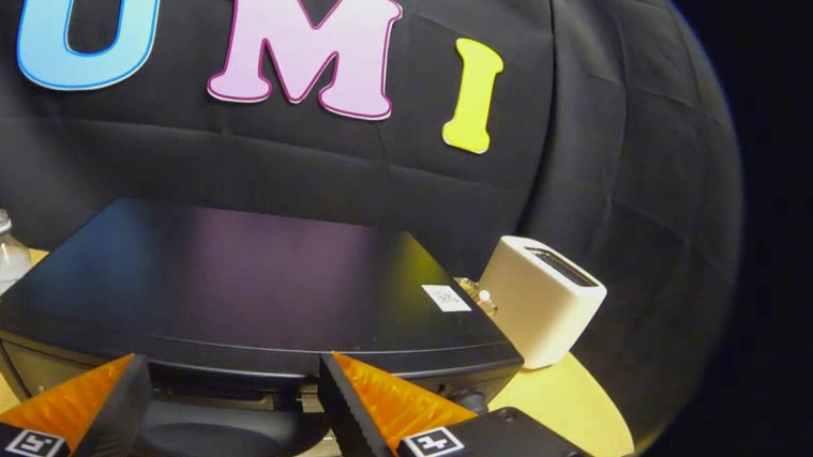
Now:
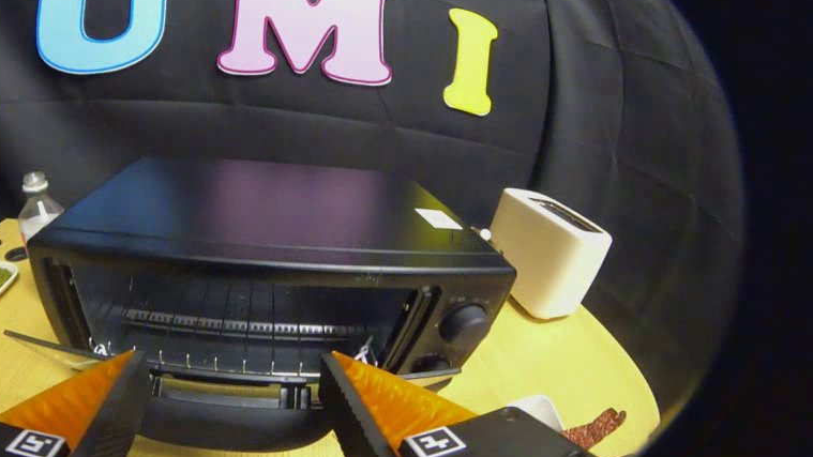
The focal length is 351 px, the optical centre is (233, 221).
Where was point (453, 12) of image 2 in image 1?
[460, 42]
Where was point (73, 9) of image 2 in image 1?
[58, 17]
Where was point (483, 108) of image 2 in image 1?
[481, 146]
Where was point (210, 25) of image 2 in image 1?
[203, 44]
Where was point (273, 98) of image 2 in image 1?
[264, 129]
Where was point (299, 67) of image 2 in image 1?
[294, 97]
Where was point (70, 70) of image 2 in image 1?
[49, 84]
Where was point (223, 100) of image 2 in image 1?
[210, 127]
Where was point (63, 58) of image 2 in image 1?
[43, 71]
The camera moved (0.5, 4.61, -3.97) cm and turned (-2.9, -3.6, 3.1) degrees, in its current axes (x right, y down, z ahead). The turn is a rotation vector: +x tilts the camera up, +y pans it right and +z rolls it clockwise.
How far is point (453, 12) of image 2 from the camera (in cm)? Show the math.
Same point in image 1: (460, 42)
Lens distortion: too large to triangulate
Depth ≈ 55.7 cm
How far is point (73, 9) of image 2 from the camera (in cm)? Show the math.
Same point in image 1: (58, 17)
Lens distortion: too large to triangulate
Depth ≈ 52.3 cm
